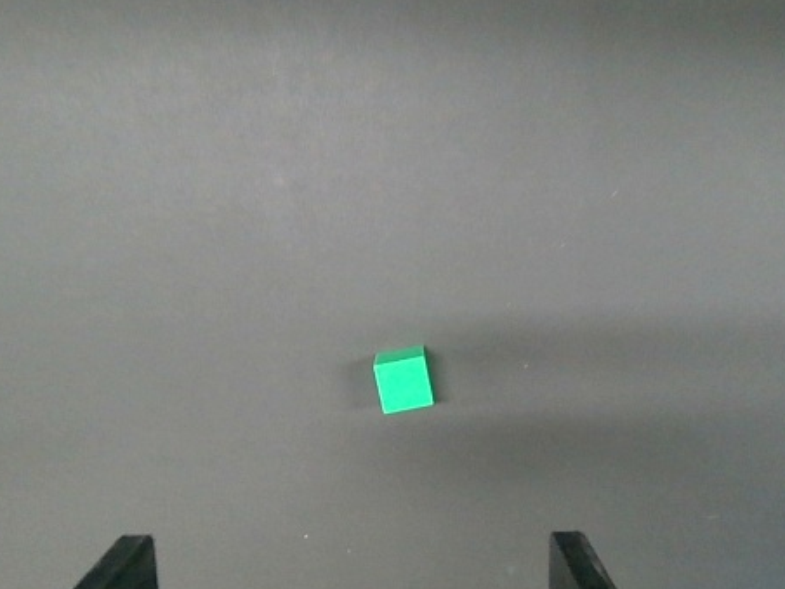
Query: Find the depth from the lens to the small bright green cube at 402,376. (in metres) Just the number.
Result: 0.458
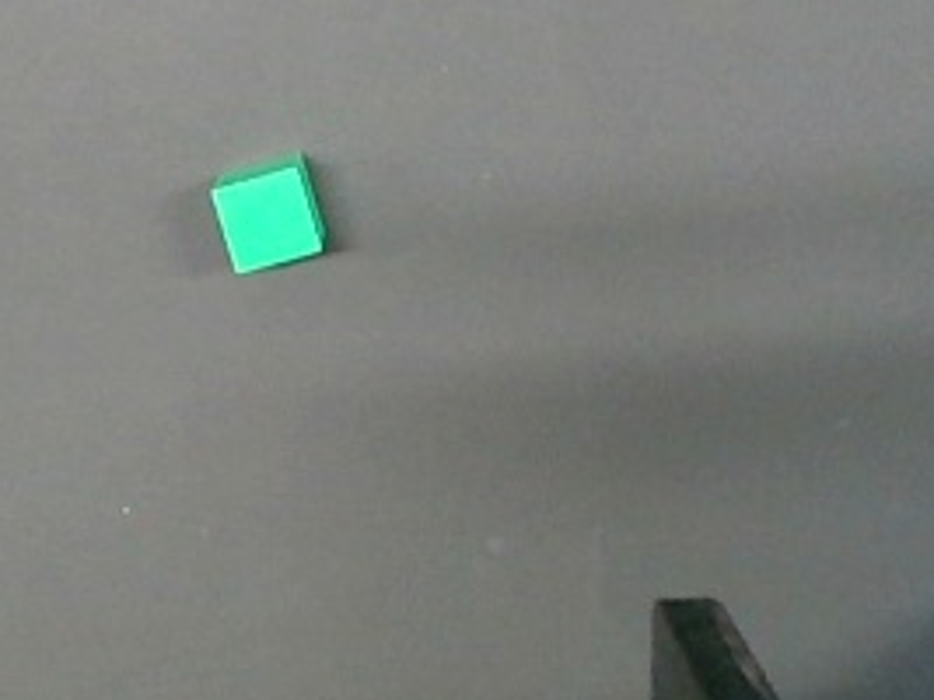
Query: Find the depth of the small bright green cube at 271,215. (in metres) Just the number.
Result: 0.529
